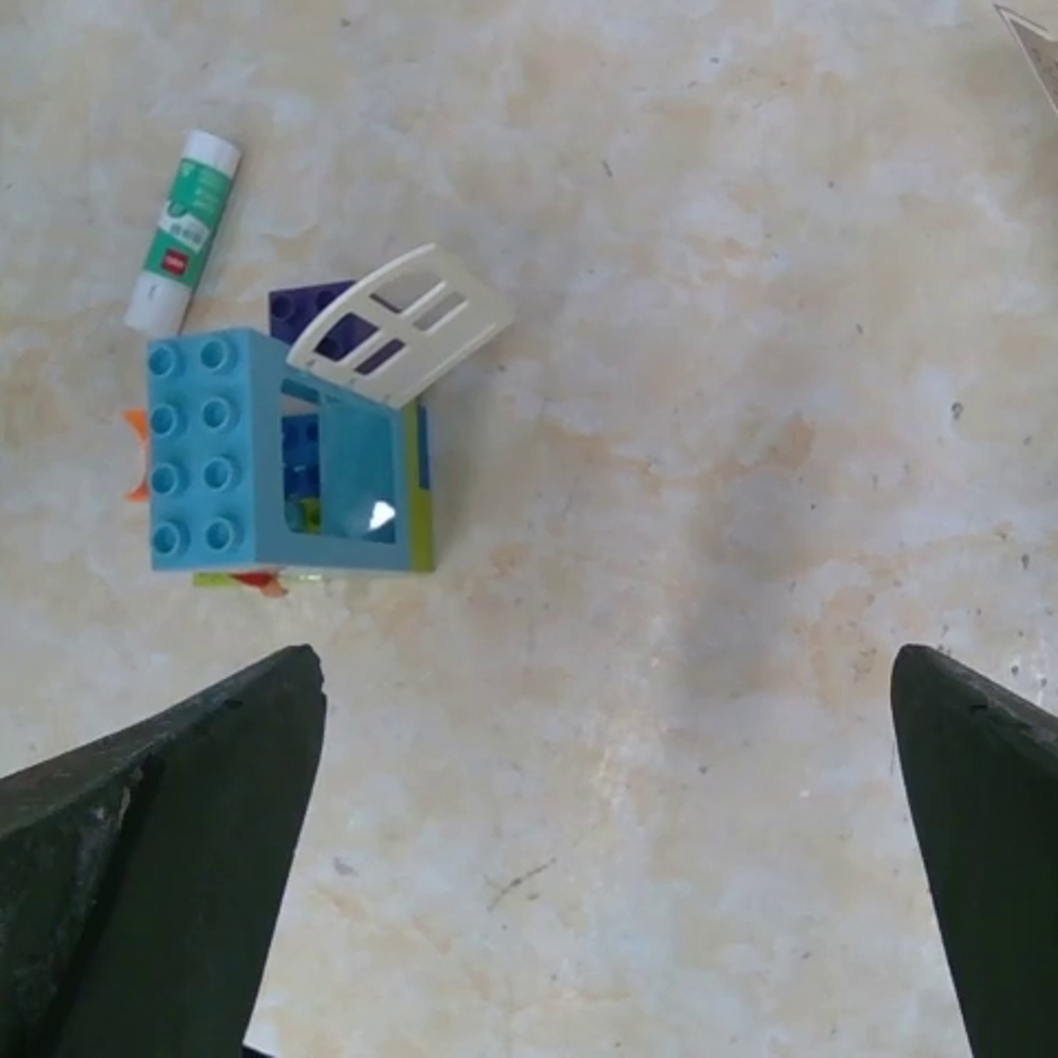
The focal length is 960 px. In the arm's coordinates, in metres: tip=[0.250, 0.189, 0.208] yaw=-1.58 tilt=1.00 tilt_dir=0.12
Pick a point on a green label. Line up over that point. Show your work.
Green label: at (199, 192)
Going straight down, the gripper lands at: (719, 660)
Error right in the image ~ -0.200 m
Error up in the image ~ 0.180 m
Image right, in the arm's axes = (cos(yaw), sin(yaw)) = (cos(-1.58), sin(-1.58)) = (-0.009, -1.000)
Image up, in the arm's axes = (-sin(yaw), cos(yaw)) = (1.000, -0.009)
Move = error right * image right + error up * image up = -0.200 * (-0.009, -1.000) + 0.180 * (1.000, -0.009) = (0.182, 0.198) m
Target = tip + move = (0.250, 0.189) + (0.182, 0.198) = (0.432, 0.387) m
Length of the move = sqrt(0.182**2 + 0.198**2) = 0.269 m
Lined up before moving (within 0.02 m)? 0.269 >= 0.02, so no
